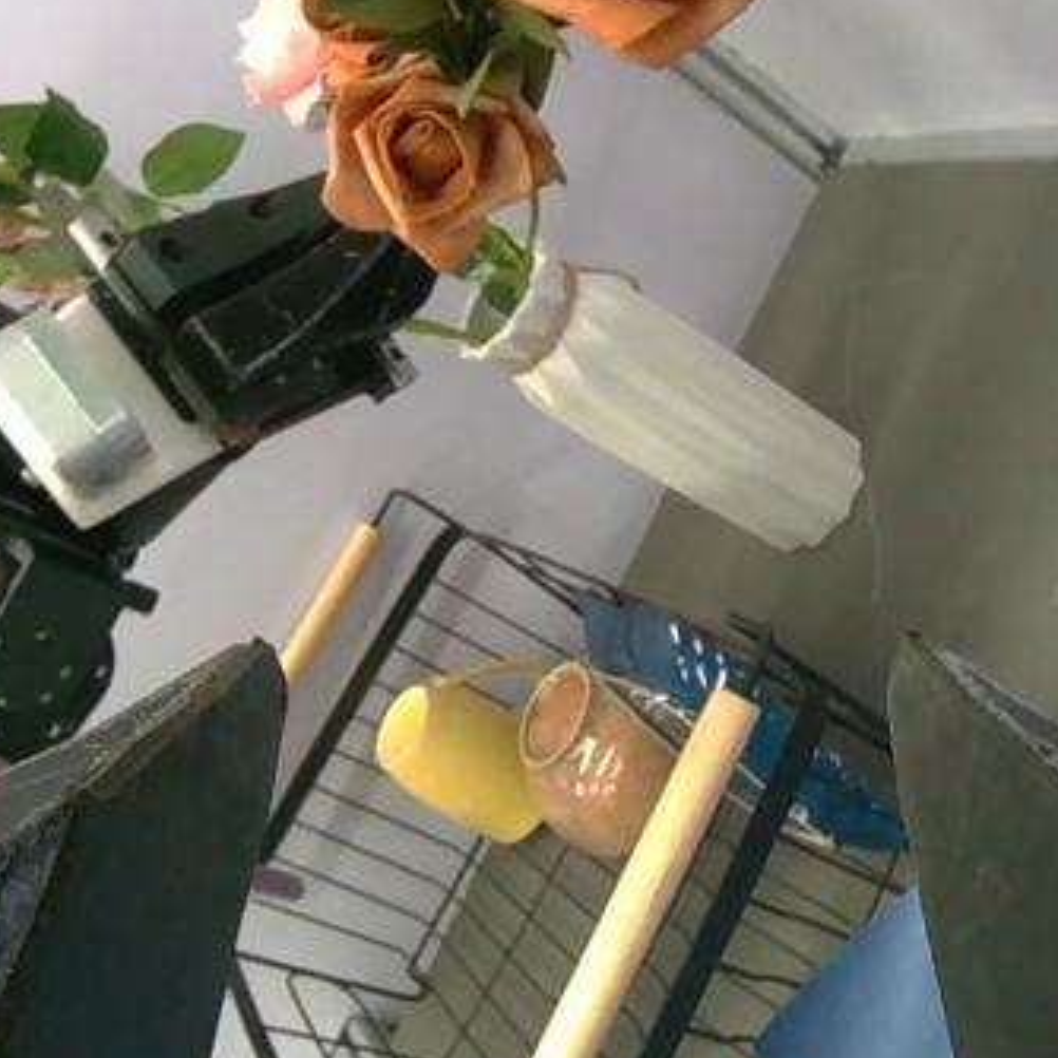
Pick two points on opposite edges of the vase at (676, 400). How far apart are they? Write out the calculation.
Actual span ≈ 8.0 cm
Endpoints: (631, 464), (717, 343)
Span in the image = √((717 − 631)² + (464 − 343)²) = 148 px
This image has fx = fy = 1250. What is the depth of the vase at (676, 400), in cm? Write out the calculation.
Distance = focal length × actual span ÷ span in the image = 1250 × 8.0 ÷ 148 = 67.6 cm
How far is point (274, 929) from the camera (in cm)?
84.9
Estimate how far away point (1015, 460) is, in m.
0.643
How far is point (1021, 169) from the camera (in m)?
0.736
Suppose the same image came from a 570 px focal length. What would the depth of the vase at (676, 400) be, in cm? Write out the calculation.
Distance = focal length × actual span ÷ span in the image = 570 × 8.0 ÷ 148 = 30.8 cm
